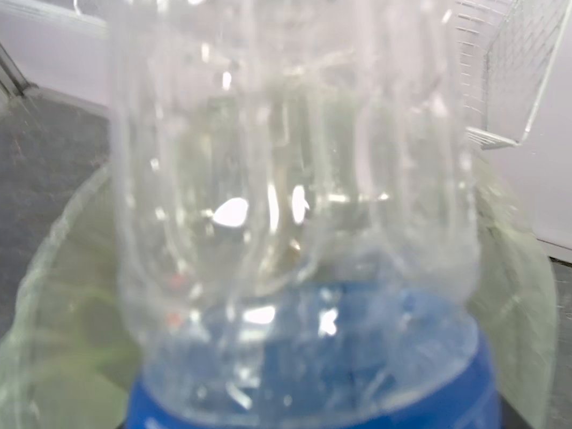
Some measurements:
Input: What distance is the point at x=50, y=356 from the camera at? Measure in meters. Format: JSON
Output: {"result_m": 0.186}
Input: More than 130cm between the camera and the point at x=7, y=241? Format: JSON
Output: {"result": false}
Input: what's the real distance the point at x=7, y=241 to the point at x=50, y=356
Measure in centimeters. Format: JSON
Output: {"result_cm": 43.5}
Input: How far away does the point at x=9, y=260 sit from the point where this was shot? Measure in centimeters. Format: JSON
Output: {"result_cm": 51.8}
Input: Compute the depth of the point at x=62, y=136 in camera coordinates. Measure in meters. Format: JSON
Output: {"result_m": 0.623}
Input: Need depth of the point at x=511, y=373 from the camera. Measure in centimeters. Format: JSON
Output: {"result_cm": 17.7}
